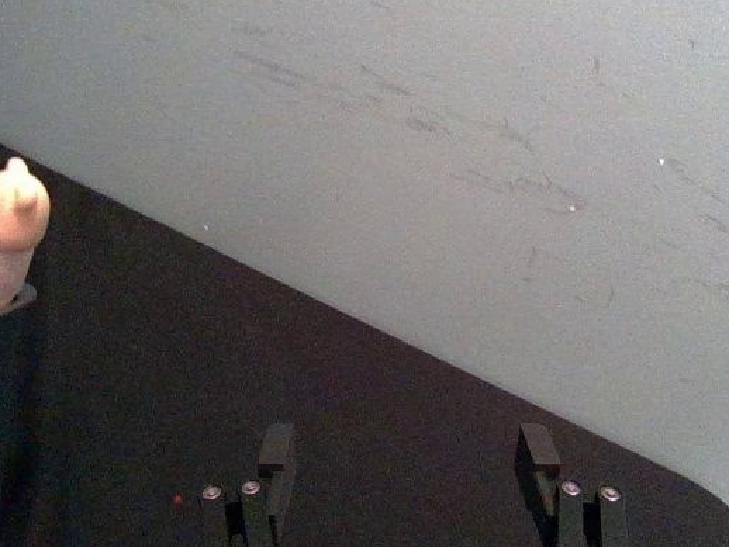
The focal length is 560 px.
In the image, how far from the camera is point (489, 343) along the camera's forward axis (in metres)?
0.433

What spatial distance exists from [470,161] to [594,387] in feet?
0.649

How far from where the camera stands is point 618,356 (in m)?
0.405

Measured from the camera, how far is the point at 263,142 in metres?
0.431

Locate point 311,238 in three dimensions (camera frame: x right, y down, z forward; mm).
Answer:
(-42, -28, 448)

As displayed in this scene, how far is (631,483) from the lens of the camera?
15.30 inches

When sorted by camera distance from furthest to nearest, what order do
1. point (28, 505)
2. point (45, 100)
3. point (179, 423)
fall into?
point (45, 100) > point (179, 423) > point (28, 505)

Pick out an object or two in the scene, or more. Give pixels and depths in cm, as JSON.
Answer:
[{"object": "handle", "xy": [3, 246], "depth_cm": 14.6}]

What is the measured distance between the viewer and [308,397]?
360 mm

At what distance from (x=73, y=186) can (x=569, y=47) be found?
0.407 meters

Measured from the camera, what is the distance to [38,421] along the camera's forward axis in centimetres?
28.4

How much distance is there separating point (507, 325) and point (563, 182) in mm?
117

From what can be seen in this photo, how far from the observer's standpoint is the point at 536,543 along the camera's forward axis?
323 mm

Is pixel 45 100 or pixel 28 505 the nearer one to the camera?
pixel 28 505

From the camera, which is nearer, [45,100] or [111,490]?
[111,490]

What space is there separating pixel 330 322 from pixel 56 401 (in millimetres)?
193

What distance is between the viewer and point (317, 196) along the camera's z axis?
1.422ft

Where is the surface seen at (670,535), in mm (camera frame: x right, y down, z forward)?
(203, 174, 360)
